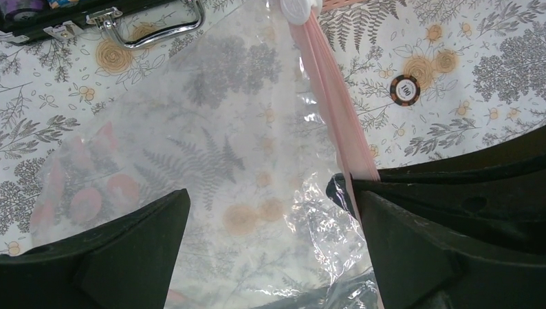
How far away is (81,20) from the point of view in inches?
11.94

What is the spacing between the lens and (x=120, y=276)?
83 mm

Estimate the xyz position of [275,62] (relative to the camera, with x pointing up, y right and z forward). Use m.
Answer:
(0.110, 0.003, 0.356)

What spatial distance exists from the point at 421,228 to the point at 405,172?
0.173 feet

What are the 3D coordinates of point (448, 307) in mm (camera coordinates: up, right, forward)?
(-37, 43, 69)

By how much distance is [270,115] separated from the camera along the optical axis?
35.8 centimetres

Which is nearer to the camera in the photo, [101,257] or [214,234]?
[101,257]

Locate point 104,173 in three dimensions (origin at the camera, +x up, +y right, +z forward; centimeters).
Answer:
(-2.2, -19.4, 34.1)

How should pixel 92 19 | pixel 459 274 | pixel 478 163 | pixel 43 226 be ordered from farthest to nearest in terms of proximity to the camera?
pixel 43 226 > pixel 92 19 > pixel 478 163 > pixel 459 274

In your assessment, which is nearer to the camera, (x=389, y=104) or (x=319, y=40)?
(x=319, y=40)

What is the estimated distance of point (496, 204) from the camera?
0.101 meters

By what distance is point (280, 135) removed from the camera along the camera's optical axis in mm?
360

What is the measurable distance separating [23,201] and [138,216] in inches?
13.07

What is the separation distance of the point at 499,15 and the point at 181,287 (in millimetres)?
535

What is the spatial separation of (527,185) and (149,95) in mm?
344

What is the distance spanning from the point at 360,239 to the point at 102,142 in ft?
1.097

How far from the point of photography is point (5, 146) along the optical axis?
1.081 feet

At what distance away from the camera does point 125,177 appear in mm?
344

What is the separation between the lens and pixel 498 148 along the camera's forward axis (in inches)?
4.64

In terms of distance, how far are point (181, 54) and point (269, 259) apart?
267 mm

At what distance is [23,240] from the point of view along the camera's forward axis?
336mm

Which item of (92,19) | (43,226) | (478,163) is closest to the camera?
(478,163)
